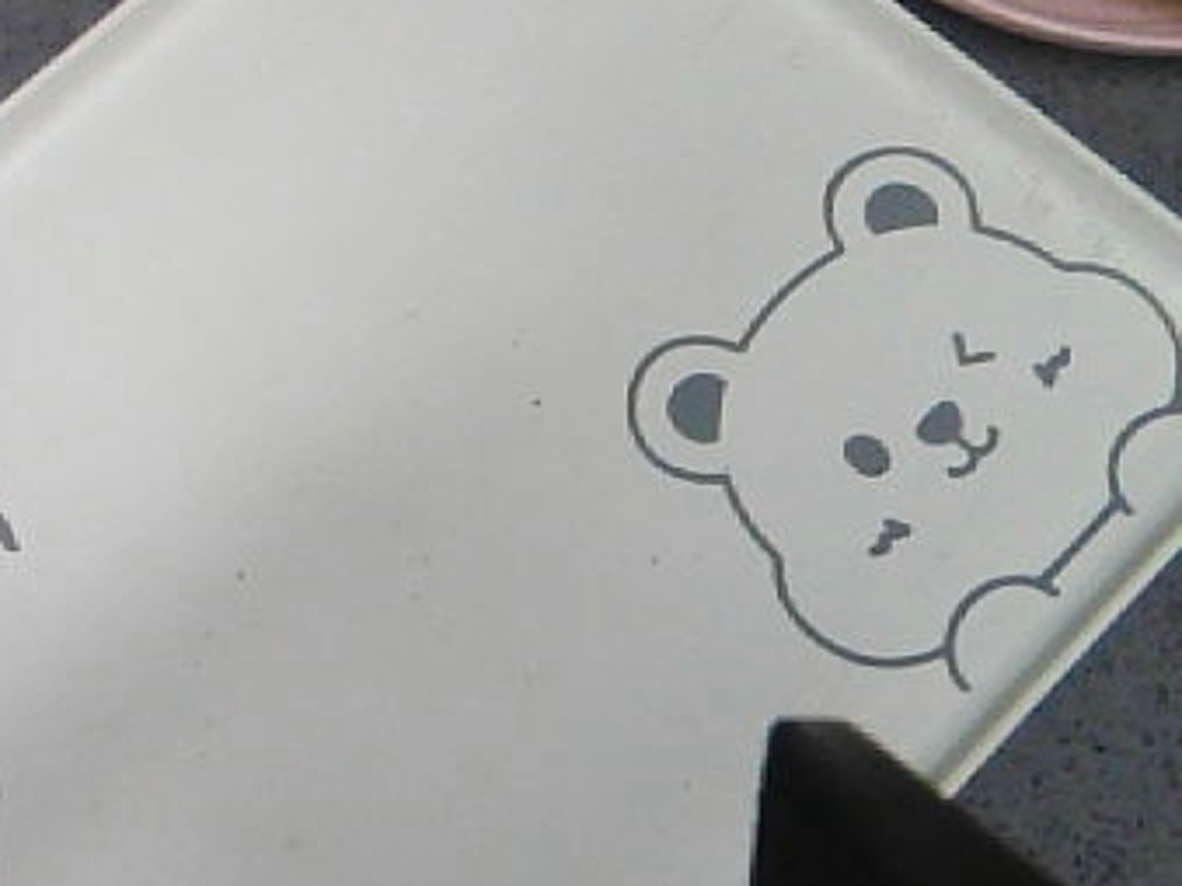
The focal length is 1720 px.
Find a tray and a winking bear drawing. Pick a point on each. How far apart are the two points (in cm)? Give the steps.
Tray: at (507, 350), depth ≈ 40.2 cm
Winking bear drawing: at (915, 430), depth ≈ 38.9 cm
Difference in the image plane ≈ 9.2 cm
Depth difference = 40.2 − 38.9 = 1.3 cm
Total distance = √(difference in the image plane² + depth difference²) = √(9.2² + 1.3²) = 9.3 cm
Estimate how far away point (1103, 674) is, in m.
0.373
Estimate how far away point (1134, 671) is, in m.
0.373
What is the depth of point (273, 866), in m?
0.364
